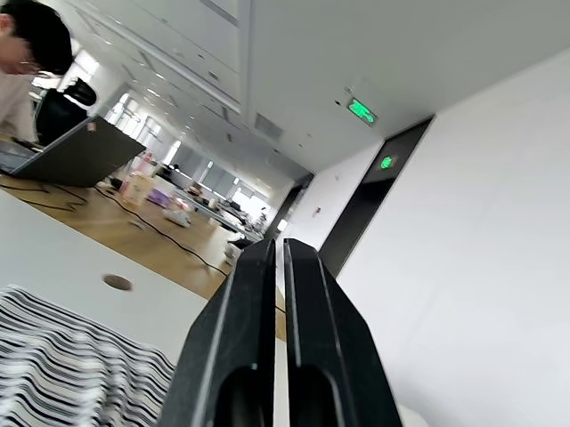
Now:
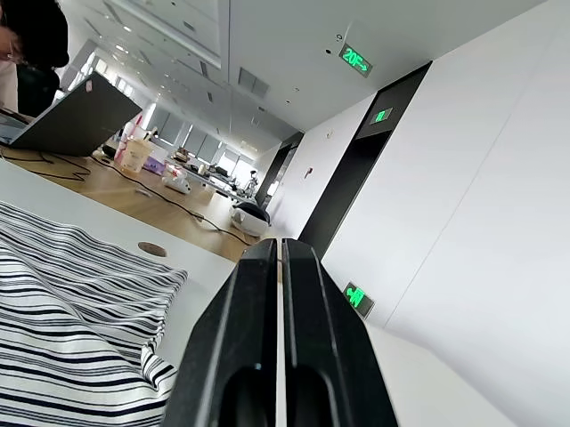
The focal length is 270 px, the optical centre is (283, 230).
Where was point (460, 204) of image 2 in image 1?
[461, 254]
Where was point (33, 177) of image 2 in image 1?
[21, 206]
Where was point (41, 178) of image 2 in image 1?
[30, 207]
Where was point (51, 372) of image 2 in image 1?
out of view
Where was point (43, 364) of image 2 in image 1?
out of view
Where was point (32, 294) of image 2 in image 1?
out of view
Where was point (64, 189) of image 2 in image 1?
[49, 219]
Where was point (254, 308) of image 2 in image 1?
on the gripper
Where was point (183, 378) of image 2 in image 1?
on the gripper
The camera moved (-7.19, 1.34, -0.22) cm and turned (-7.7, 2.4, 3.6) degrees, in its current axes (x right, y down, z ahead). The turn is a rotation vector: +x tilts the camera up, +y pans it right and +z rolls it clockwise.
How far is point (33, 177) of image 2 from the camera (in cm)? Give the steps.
In image 1: (21, 206)
Lens distortion: small
With the camera's turn undone = (21, 206) rotated by (7.7, -2.4, -3.6) degrees = (-9, 185)
Shift in x = -9 - 33 = -42 px
Pixels from centre = -9 - 283 = -292 px
Depth = (focal length * move right - pixels from centre * move ahead) / shift = (270 * (-7.19) - (-292) * (-0.22)) / (-42) = (-1941.3 - 64.24) / (-42) = -2005.54 / (-42) = 47.8 cm
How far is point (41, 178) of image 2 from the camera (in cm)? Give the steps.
In image 1: (30, 207)
Lens distortion: small
With the camera's turn undone = (30, 207) rotated by (7.7, -2.4, -3.6) degrees = (1, 185)
Shift in x = 1 - 41 = -40 px
Pixels from centre = 1 - 283 = -282 px
Depth = (focal length * move right - pixels from centre * move ahead) / shift = (270 * (-7.19) - (-282) * (-0.22)) / (-40) = (-1941.3 - 62.04) / (-40) = -2003.34 / (-40) = 50.1 cm
